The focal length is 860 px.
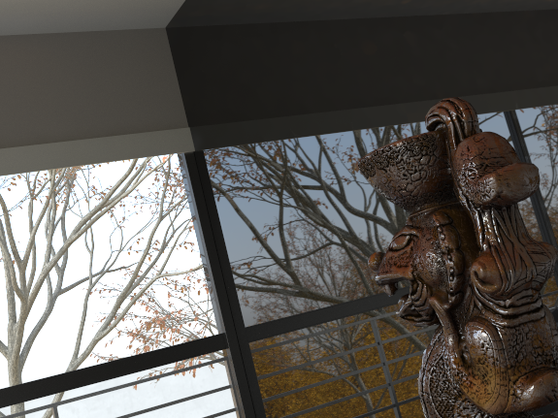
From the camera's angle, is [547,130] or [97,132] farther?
[97,132]

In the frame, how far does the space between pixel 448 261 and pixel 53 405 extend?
7786 millimetres

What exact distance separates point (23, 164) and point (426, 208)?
177 inches

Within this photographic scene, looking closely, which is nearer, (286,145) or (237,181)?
(286,145)

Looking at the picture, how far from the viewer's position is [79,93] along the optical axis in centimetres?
506

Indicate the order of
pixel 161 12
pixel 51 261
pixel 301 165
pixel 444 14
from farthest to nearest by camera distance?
pixel 51 261 > pixel 161 12 > pixel 301 165 > pixel 444 14

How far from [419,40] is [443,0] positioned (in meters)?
0.20

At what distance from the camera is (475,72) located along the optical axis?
9.58 feet

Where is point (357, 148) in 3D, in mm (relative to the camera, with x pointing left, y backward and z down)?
(-337, -3664, -258)

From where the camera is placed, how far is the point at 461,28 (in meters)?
2.95

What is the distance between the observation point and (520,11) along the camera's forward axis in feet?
8.81

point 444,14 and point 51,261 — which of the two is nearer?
point 444,14

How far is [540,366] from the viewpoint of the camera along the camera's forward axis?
0.54m

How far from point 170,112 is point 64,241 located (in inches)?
589

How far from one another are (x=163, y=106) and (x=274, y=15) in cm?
136

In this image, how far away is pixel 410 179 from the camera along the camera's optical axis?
0.57 m

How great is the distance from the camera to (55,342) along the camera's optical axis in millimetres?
6451

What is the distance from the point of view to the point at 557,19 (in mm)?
2554

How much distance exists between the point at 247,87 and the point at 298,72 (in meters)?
0.55

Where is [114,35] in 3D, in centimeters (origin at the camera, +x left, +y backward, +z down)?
(99, -524, -106)

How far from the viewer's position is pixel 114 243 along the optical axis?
23.0 ft

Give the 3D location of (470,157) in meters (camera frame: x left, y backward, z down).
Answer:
(-0.12, -0.53, -0.03)

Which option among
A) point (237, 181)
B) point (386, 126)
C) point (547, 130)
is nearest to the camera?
point (547, 130)
